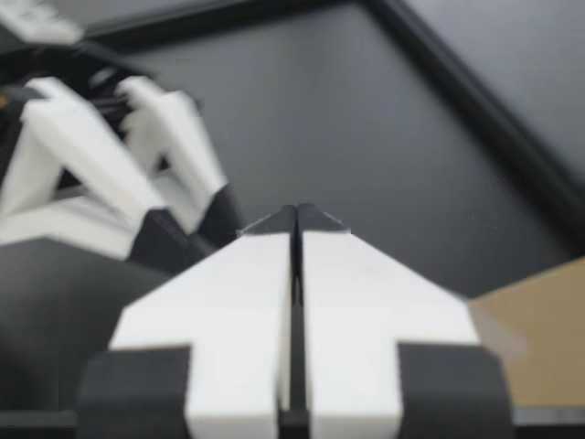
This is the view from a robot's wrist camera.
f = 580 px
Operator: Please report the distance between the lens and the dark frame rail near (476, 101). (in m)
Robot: 0.503
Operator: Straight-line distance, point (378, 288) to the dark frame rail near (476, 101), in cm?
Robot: 46.9
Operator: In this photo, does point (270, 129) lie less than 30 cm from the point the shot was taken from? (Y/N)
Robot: N
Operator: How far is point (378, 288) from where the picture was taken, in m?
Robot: 0.074
